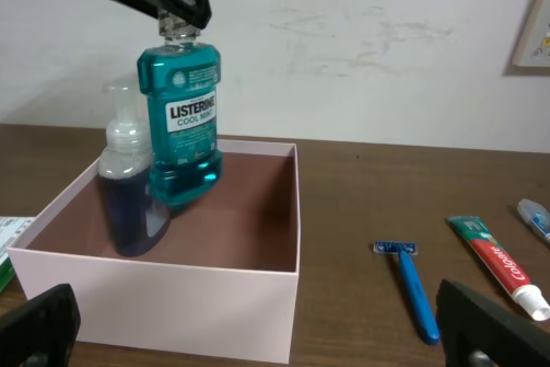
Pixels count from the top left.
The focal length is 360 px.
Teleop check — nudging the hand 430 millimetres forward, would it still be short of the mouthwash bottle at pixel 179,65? no
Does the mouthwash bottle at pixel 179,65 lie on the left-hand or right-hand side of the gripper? left
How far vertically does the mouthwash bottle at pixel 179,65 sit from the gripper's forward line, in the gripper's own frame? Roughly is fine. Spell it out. thirty-four millimetres up
